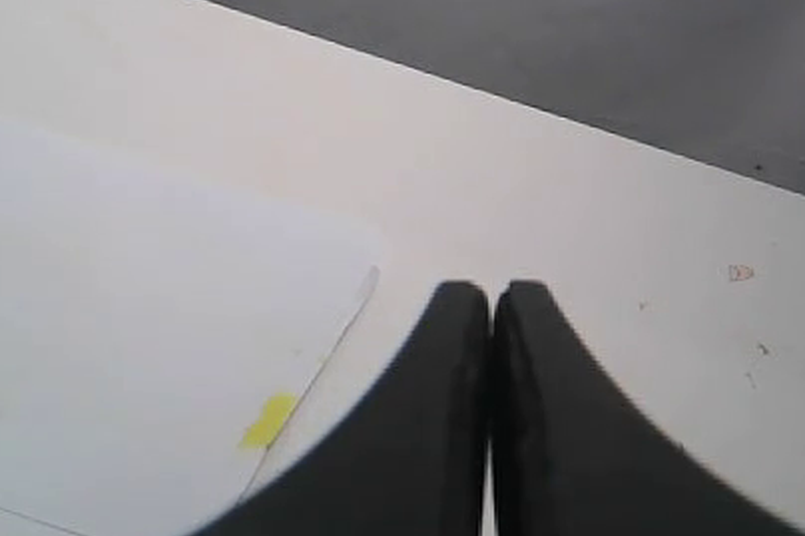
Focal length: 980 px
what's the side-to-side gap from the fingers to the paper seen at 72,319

161 mm to the left.

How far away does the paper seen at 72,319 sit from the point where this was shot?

399 mm.

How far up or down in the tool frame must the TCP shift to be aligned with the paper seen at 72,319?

138 mm down.

